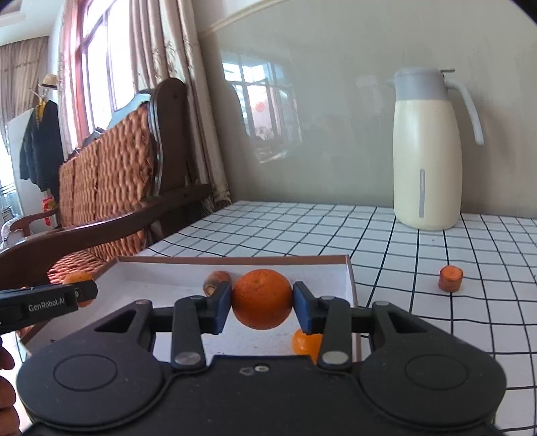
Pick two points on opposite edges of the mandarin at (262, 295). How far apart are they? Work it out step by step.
True size: about 3.1 cm
Edges: (262, 269), (262, 329)
Size in the image = 329 - 269 = 60 px
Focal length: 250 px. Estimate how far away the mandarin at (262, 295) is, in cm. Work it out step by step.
Depth = focal length * true size / size in the image = 250 * 3.1 / 60 = 12.9 cm
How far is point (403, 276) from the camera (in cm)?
26.6
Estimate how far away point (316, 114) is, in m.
0.530
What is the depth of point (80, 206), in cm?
105.9
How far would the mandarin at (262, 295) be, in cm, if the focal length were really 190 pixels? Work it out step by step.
Depth = focal length * true size / size in the image = 190 * 3.1 / 60 = 9.8 cm
